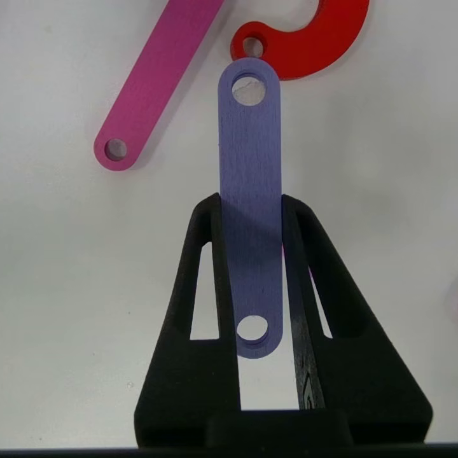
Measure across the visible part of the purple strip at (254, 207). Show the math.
Real span ≈ 1.8 cm
Opposite edges: (221, 208), (281, 207)
Span in pixels = √((281 − 221)² + (208 − 207)²) = 60 px
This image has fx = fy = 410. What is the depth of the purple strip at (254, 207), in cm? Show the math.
Depth = focal length × real span ÷ span in pixels = 410 × 1.8 ÷ 60 = 12.3 cm
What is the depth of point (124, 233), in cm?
17.7
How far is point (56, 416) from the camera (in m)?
0.187
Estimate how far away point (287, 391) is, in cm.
20.0
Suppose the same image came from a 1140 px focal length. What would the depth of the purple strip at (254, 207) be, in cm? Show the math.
Depth = focal length × real span ÷ span in pixels = 1140 × 1.8 ÷ 60 = 34.2 cm
